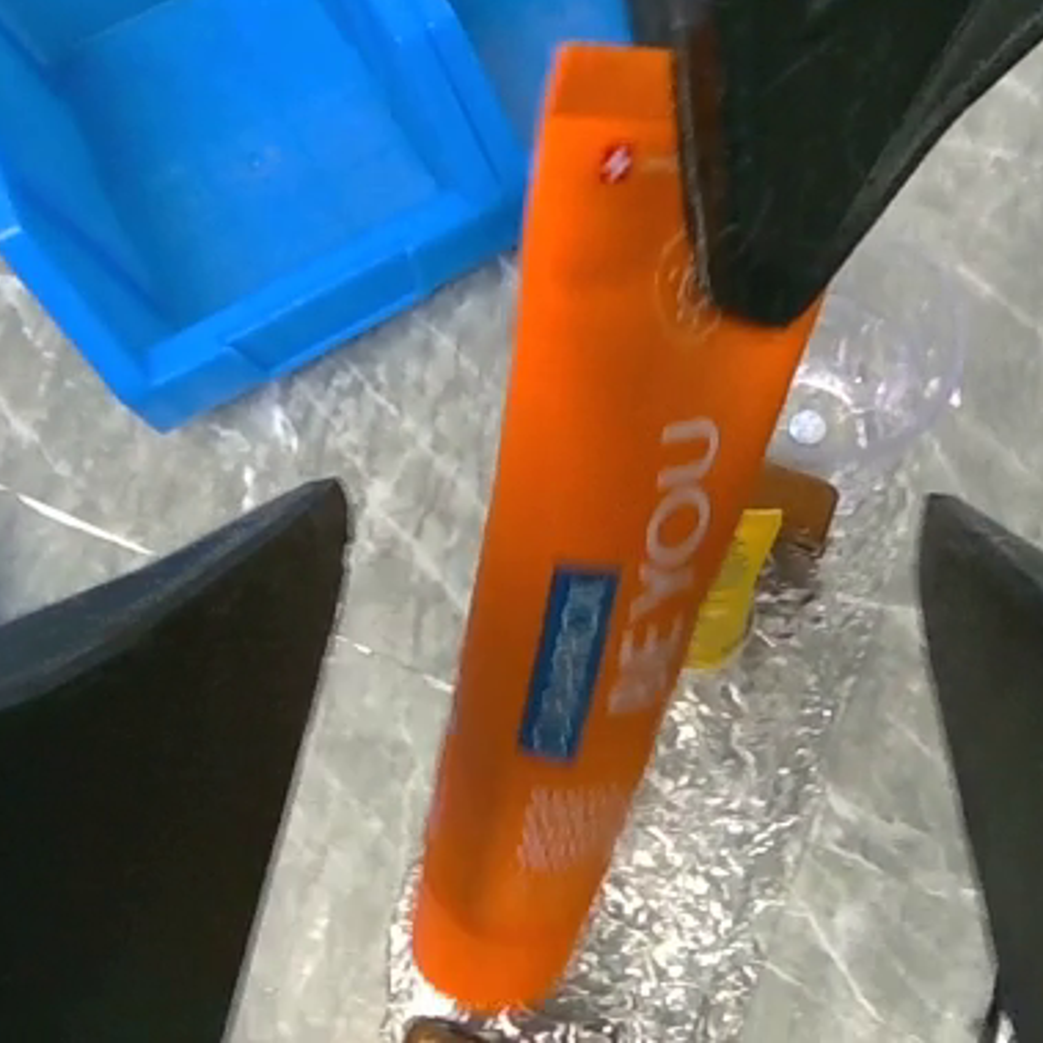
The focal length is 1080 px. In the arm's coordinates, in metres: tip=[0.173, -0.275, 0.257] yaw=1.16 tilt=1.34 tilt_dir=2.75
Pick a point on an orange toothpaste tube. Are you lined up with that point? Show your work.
Orange toothpaste tube: pixel (642, 397)
Spot straight below the gripper: (630, 517)
Gap right in the picture ≈ 0.004 m
Gap up in the picture ≈ 0.002 m
Picture right, in the arm's axes = (cos(yaw), sin(yaw)) = (cos(1.16), sin(1.16)) = (0.399, 0.917)
Picture up, in the arm's axes = (-sin(yaw), cos(yaw)) = (-0.917, 0.399)
Move = gap right × picture right + gap up × picture up = 0.004 × (0.399, 0.917) + 0.002 × (-0.917, 0.399) = (0.000, 0.004) m
Goal = tip + move = (0.173, -0.275) + (0.000, 0.004) = (0.173, -0.271) m
Distance to move = √(0.000² + 0.004²) = 0.004 m
Lined up (within 0.02 m)? 0.004 < 0.02, so yes
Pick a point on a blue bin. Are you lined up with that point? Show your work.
Blue bin: pixel (227, 163)
Spot straight below the gripper: (630, 517)
Gap right in the picture ≈ -0.206 m
Gap up in the picture ≈ 0.244 m
Picture right, in the arm's axes = (cos(yaw), sin(yaw)) = (cos(1.16), sin(1.16)) = (0.399, 0.917)
Picture up, in the arm's axes = (-sin(yaw), cos(yaw)) = (-0.917, 0.399)
Move = gap right × picture right + gap up × picture up = -0.206 × (0.399, 0.917) + 0.244 × (-0.917, 0.399) = (-0.306, -0.092) m
Goal = tip + move = (0.173, -0.275) + (-0.306, -0.092) = (-0.133, -0.367) m
Distance to move = √((-0.306)² + (-0.092)²) = 0.320 m
Lined up (within 0.02 m)? 0.320 ≥ 0.02, so no
